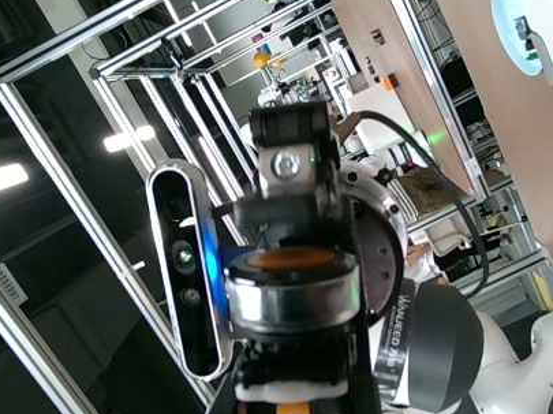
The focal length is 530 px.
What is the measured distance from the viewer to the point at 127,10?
1.49 m

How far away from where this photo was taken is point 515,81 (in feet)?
3.67

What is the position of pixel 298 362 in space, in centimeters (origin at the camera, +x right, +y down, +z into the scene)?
(0.6, 3.9, 13.2)

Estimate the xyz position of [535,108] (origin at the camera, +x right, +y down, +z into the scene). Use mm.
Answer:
(553, -211, 1072)

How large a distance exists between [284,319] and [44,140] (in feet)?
5.15

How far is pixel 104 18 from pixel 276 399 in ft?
5.04

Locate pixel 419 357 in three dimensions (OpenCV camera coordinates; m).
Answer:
(0.112, 0.117, 0.400)

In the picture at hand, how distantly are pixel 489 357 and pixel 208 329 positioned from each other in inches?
30.44

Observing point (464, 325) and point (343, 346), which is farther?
point (464, 325)

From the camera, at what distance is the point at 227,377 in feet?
0.50

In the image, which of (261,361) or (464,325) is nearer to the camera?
(261,361)

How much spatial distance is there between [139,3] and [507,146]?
1075 millimetres

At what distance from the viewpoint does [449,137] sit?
2.15 m

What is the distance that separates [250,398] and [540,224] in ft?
4.97

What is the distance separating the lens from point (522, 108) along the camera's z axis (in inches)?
45.47

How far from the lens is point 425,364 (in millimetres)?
400

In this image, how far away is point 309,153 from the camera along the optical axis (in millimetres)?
173

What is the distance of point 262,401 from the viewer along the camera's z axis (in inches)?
5.38

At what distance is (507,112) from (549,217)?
12.20 inches

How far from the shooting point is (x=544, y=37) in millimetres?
540
